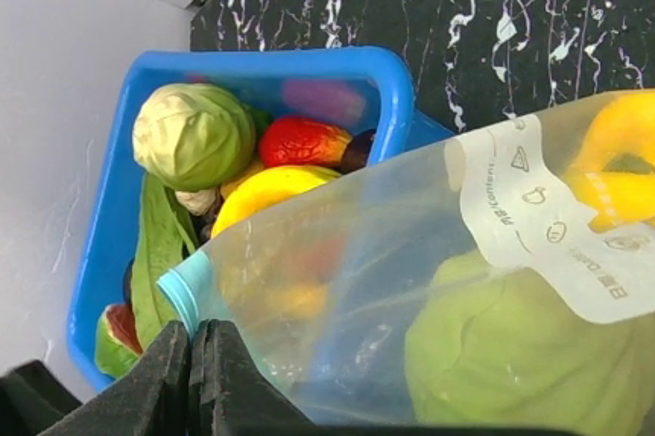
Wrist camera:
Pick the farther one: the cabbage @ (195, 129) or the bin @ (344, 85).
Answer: The cabbage
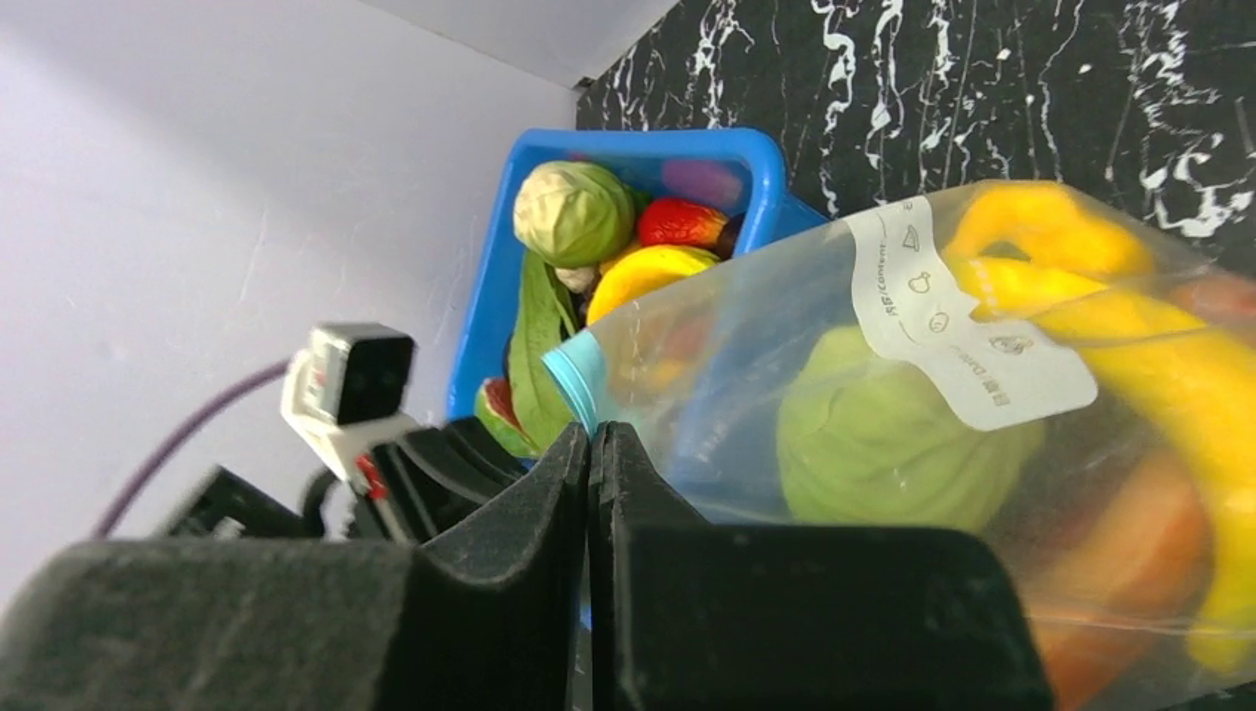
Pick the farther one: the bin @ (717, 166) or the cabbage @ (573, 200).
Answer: The cabbage
